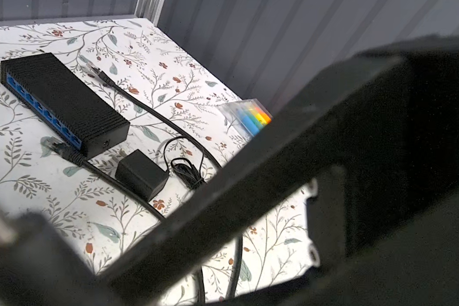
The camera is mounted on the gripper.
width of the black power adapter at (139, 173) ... 2.1 in
